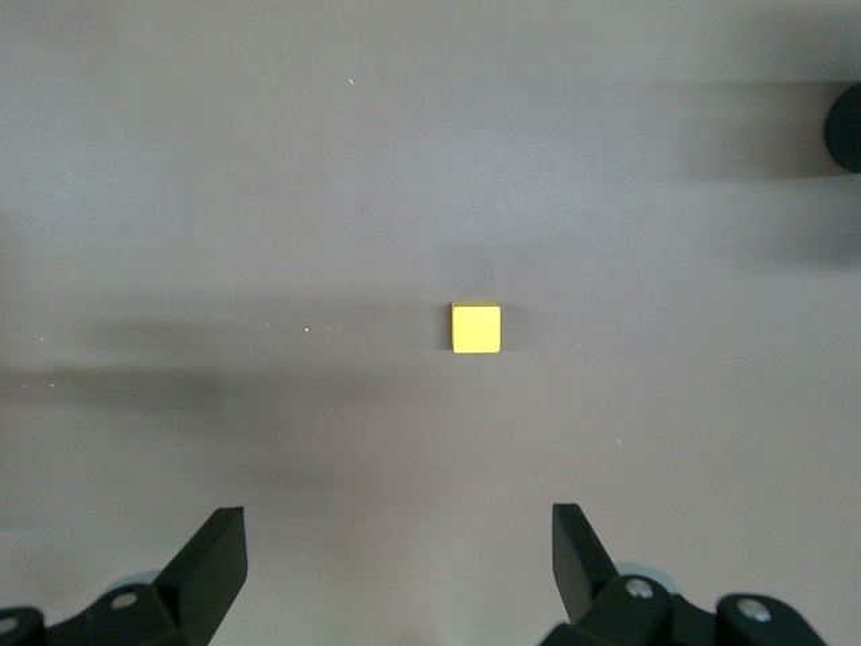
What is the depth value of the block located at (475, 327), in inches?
Close to 21.7 inches.
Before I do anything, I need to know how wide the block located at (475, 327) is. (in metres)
Approximately 0.055 metres.
